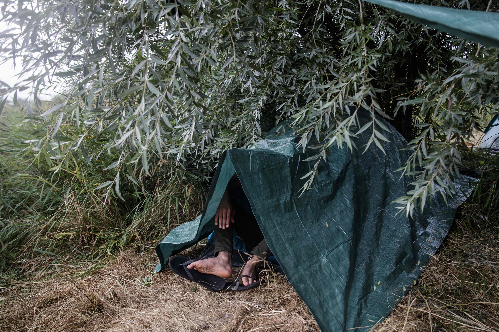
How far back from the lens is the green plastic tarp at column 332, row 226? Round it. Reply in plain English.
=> In camera coordinates, the green plastic tarp at column 332, row 226 has a depth of 2.4 metres.
